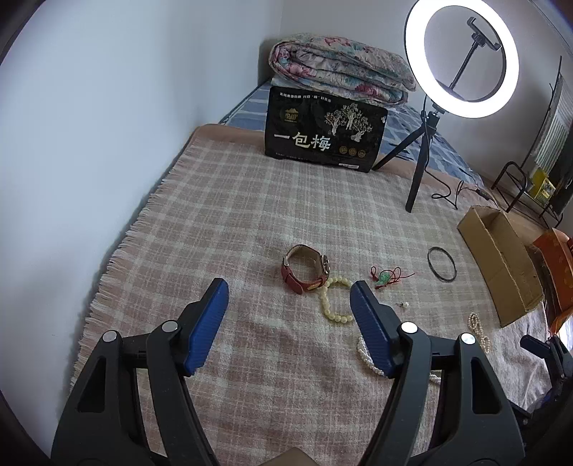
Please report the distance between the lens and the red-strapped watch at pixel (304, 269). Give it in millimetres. 275 millimetres
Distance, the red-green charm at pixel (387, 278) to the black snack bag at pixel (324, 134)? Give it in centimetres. 28.4 centimetres
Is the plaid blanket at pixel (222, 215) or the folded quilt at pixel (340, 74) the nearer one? The plaid blanket
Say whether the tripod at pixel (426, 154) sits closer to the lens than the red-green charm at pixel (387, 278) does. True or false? False
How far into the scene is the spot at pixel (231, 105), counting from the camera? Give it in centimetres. 65.4 centimetres
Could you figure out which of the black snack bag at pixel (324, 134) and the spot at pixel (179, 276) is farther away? The black snack bag at pixel (324, 134)
